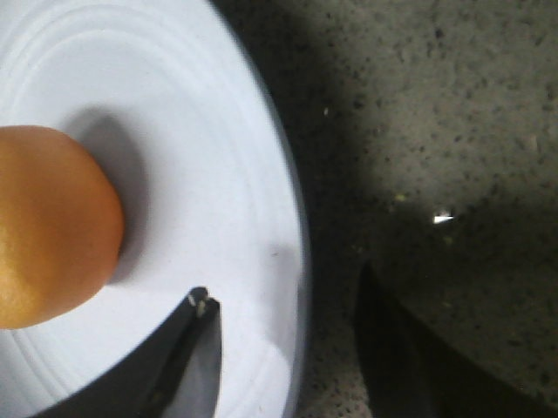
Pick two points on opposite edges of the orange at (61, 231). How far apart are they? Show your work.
True size ≈ 6.6 cm
Edges: (61, 132), (61, 313)
Apparent size = 313 - 132 = 181 px
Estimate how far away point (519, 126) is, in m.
0.10
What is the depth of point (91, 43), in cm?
17.0
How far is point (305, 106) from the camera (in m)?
0.13
